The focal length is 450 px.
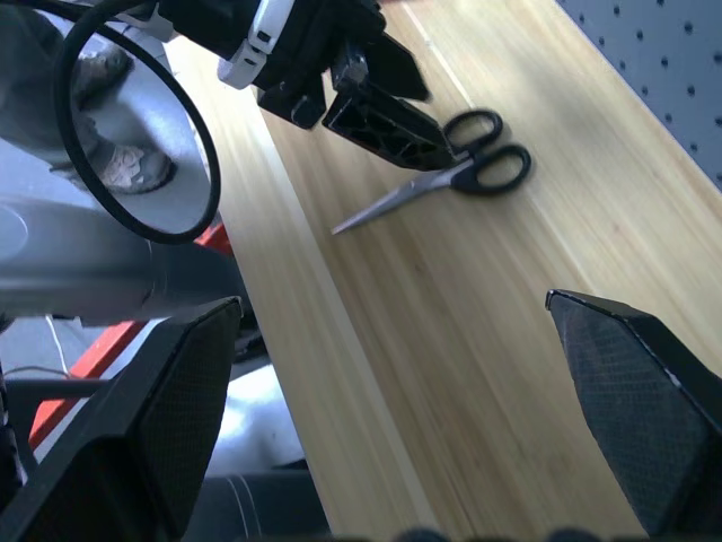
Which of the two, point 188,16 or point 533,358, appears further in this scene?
point 533,358

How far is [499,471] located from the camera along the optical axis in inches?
9.54

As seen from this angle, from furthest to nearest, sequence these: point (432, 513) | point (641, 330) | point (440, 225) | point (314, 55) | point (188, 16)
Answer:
point (440, 225) > point (432, 513) > point (314, 55) > point (188, 16) > point (641, 330)

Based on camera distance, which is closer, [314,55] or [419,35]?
[314,55]

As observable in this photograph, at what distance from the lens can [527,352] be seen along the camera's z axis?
0.843ft

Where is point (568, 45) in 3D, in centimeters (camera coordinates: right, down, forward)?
(15.2, -16.2, 31.5)

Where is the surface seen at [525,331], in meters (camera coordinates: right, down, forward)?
(0.099, 0.035, 0.260)

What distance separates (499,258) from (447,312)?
0.047m

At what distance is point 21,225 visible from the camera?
31.9 cm

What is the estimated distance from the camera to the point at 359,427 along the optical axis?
0.847 ft

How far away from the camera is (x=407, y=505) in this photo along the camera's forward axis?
24.4cm

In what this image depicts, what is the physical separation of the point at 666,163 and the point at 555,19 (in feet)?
0.441

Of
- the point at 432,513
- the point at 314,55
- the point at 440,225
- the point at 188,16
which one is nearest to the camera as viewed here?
the point at 188,16

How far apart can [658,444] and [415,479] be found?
0.658ft

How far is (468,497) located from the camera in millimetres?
241

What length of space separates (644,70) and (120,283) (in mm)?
415

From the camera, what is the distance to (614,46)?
296 millimetres

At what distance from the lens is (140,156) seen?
111.9 centimetres

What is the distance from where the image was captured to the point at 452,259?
27.9 cm

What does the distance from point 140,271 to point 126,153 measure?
0.874m

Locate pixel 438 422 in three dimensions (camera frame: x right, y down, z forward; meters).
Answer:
(0.047, 0.086, 0.253)

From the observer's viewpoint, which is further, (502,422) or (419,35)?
(419,35)

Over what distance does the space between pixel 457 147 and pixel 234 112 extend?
168 mm
